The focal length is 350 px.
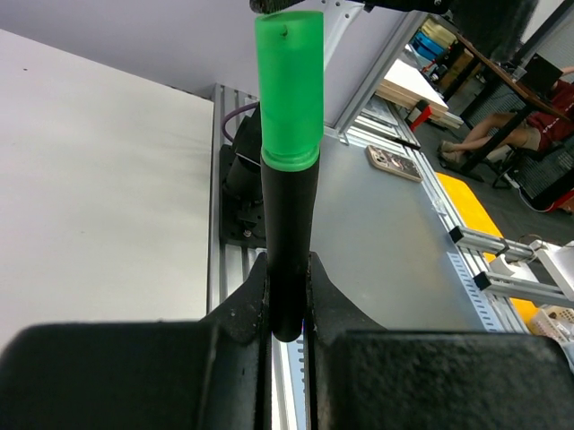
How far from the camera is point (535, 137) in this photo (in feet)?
11.267

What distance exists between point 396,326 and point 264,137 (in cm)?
47.1

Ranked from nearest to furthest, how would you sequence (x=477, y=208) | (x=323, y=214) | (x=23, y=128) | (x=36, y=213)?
(x=36, y=213)
(x=23, y=128)
(x=323, y=214)
(x=477, y=208)

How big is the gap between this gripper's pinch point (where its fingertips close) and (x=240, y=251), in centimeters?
31.9

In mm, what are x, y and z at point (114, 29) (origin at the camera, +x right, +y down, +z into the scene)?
(-312, -329, 608)

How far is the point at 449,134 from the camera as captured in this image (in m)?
4.202

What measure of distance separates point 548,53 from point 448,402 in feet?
16.916

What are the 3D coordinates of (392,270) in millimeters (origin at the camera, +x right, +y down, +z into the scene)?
(165, 88, 579)

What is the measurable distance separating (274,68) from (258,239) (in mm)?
404

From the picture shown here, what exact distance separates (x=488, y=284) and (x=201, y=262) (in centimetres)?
53.3

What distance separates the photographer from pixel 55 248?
35.2 centimetres

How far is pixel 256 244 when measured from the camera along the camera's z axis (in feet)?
1.541

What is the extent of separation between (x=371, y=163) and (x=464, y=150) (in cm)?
327.2

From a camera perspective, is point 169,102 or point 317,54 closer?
point 317,54

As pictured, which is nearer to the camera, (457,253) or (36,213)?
(36,213)

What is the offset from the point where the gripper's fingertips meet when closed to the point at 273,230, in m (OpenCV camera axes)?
(-0.004, -0.014, -0.041)

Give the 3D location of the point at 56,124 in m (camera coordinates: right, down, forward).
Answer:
(-0.312, -0.123, 0.459)

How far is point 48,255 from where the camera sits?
1.132 ft

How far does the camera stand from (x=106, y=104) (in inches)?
20.78

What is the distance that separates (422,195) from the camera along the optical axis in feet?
2.673

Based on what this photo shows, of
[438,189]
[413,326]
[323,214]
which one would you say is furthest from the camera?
[438,189]

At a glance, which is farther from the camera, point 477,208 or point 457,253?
point 477,208

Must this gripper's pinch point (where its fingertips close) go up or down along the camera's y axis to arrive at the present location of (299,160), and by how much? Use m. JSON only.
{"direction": "up", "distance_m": 0.033}

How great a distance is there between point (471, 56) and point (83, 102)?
452.2 centimetres

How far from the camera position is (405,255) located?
621 mm

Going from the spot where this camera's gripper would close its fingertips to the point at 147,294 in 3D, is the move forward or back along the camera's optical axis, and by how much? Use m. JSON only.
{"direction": "forward", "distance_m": 0.216}

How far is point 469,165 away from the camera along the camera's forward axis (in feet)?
11.924
